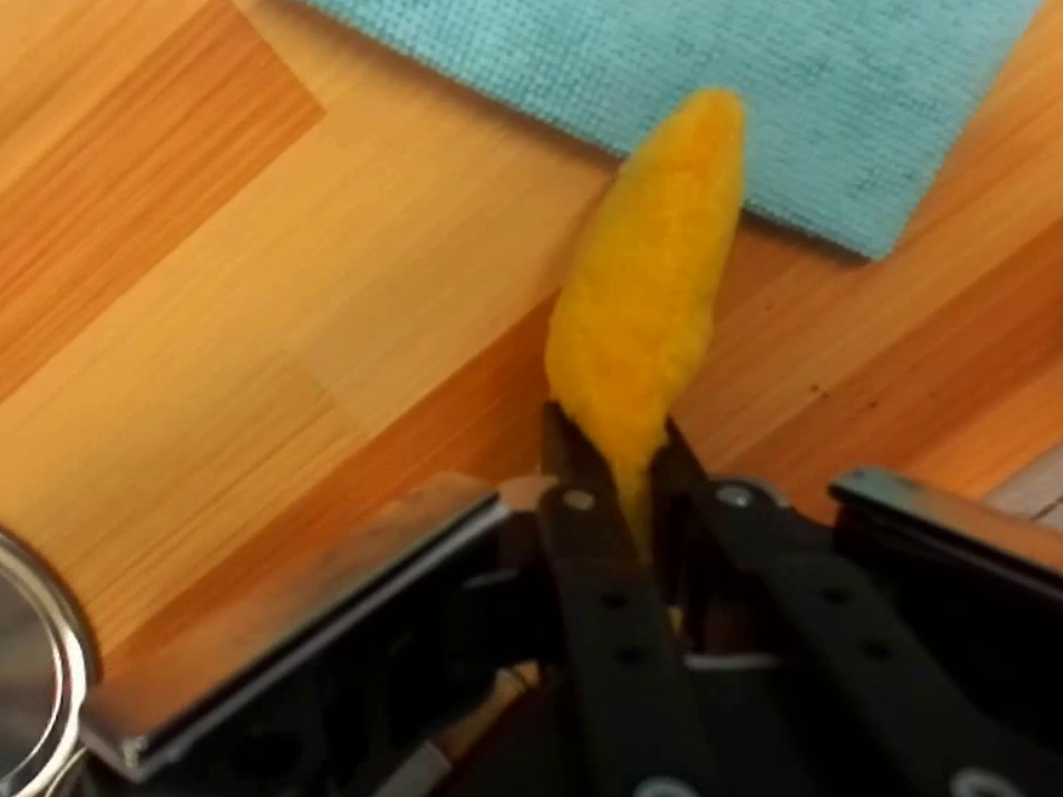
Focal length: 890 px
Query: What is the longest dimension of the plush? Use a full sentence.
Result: Tip to tip, the plush measures about 0.065 m.
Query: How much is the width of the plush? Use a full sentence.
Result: The span of the plush from edge to edge is 0.029 m.
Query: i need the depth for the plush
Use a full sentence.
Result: The camera depth at the plush is 0.149 m.
